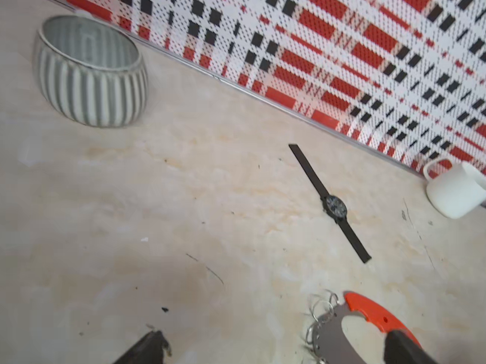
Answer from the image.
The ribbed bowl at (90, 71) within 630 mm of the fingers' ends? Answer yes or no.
yes
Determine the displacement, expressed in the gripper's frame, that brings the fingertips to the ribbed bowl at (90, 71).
left by 169 mm, then up by 84 mm, then forward by 198 mm
